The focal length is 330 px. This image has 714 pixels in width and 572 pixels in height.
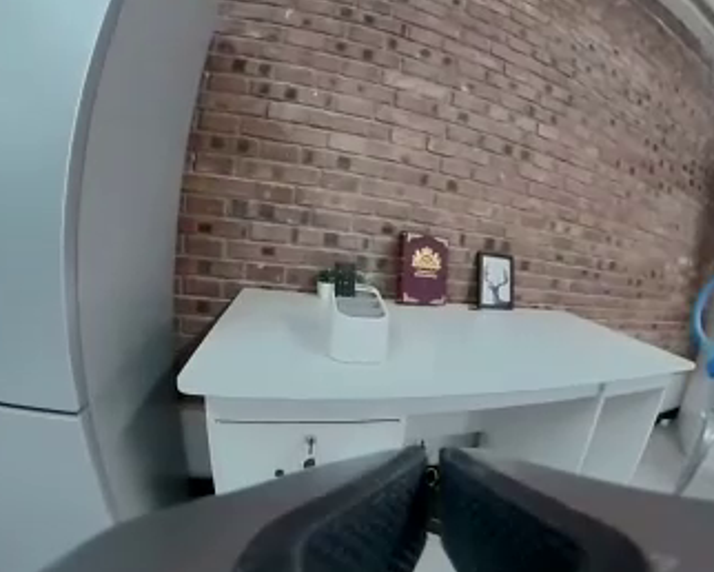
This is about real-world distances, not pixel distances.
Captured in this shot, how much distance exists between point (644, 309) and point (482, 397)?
5.180 ft

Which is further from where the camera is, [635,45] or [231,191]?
[635,45]

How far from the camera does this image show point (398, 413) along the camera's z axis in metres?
0.543

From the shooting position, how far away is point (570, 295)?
1.263 meters

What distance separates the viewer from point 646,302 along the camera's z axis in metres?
1.383

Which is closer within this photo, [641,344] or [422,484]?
[422,484]

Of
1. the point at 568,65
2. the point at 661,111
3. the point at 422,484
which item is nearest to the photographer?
the point at 422,484

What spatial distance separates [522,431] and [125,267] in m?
1.140

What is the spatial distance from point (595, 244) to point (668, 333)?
3.242ft

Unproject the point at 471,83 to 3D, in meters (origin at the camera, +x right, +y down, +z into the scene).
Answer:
(0.373, -0.718, 1.017)

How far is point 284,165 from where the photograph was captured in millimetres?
975

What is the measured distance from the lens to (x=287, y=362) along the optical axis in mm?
554

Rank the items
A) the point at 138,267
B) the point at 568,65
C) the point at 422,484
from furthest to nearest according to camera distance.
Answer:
the point at 568,65
the point at 138,267
the point at 422,484

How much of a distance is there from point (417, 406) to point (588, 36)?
1683 millimetres

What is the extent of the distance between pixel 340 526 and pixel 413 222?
3.483 feet

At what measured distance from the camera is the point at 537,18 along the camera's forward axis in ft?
3.288

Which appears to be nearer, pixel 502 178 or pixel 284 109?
pixel 284 109

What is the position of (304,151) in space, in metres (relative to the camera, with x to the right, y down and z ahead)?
(-0.164, -0.398, 0.978)

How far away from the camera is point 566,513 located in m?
0.054

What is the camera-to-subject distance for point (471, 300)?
116.7 cm

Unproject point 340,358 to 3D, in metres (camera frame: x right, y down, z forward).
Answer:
(-0.030, 0.123, 0.573)

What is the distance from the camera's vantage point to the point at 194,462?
1.049 meters

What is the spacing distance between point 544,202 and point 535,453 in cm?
92.6
